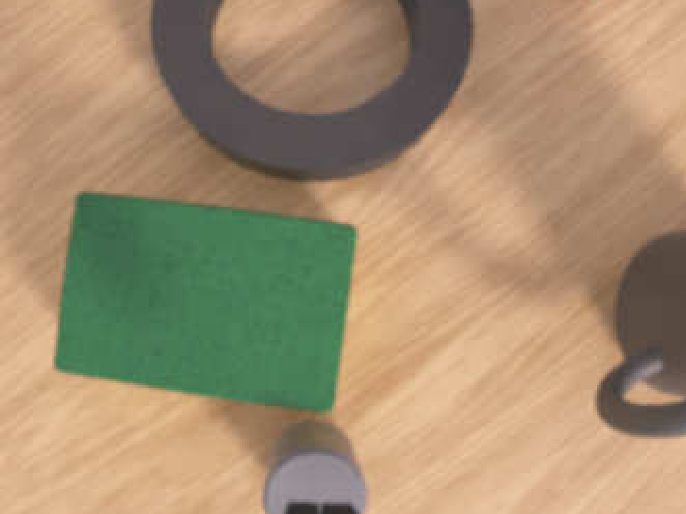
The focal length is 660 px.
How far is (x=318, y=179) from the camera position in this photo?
236mm

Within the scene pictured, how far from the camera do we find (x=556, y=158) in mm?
249

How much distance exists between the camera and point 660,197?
0.825 ft

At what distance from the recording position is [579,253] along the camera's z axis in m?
0.248

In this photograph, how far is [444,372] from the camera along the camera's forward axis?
0.242 meters

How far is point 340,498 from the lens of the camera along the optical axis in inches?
7.44

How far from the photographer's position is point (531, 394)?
24.3 centimetres

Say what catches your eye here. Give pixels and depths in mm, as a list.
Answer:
- cylinder (311, 469): 189 mm
- sponge (206, 299): 201 mm
